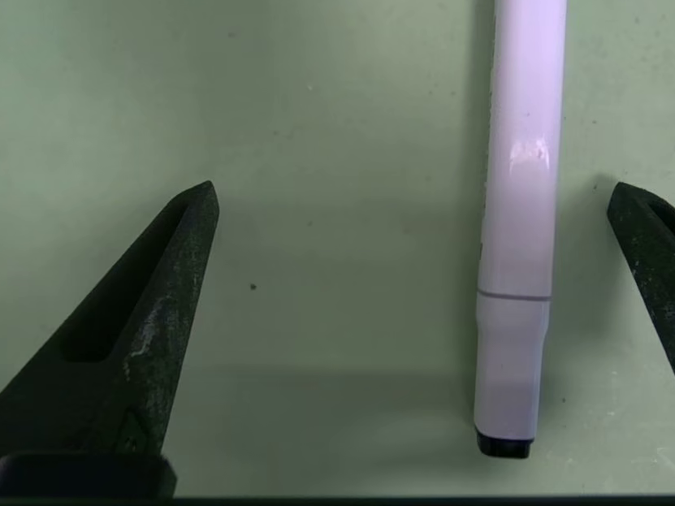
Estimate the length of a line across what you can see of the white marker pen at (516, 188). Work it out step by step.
Physical size ≈ 1.6 cm
Edges: (486, 186), (556, 191)
Apparent size = √((556 − 486)² + (191 − 186)²) = 70 px
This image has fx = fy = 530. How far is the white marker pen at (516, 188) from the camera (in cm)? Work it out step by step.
Depth = focal length × physical size ÷ apparent size = 530 × 1.6 ÷ 70 = 12.1 cm
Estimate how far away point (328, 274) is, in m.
0.135
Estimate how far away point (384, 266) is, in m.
0.135
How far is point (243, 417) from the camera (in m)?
0.136
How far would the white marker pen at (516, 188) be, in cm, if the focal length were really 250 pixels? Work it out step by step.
Depth = focal length × physical size ÷ apparent size = 250 × 1.6 ÷ 70 = 5.7 cm
